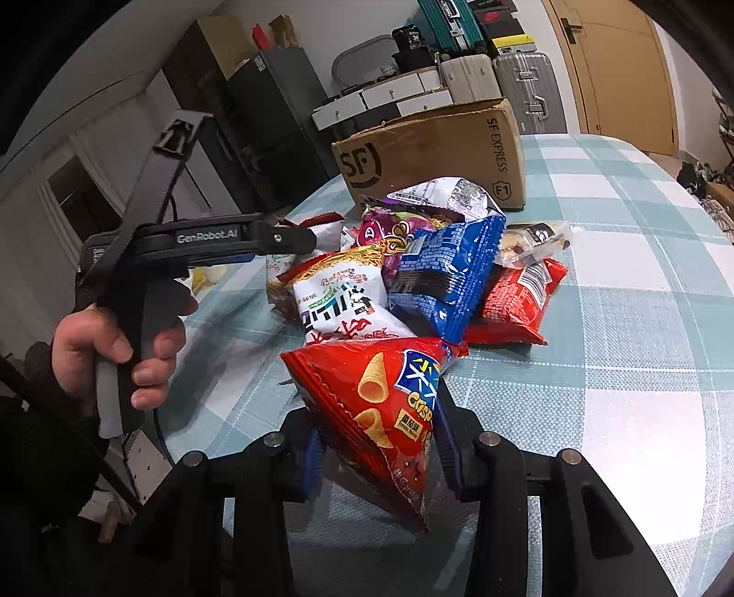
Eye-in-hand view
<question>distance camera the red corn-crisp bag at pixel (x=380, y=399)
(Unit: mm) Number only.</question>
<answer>80</answer>
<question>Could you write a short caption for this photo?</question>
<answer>Picking through a colourful pile of snacks at a table.</answer>
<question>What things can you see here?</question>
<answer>Snack packets, a cardboard box, grippers, a hand, a table, suitcases, a door</answer>
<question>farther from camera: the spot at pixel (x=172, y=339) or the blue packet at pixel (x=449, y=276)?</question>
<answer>spot at pixel (x=172, y=339)</answer>
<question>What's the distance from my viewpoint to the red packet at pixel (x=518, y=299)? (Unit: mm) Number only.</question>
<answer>128</answer>
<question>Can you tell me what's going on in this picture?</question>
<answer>A gripper holds a red snack bag in front of a pile of other packets on a checked tablecloth, while a hand holds another gripper device at the left.</answer>
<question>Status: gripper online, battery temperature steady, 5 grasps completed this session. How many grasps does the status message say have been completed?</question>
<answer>5 grasps</answer>
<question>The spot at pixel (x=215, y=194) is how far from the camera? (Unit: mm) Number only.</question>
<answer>2689</answer>
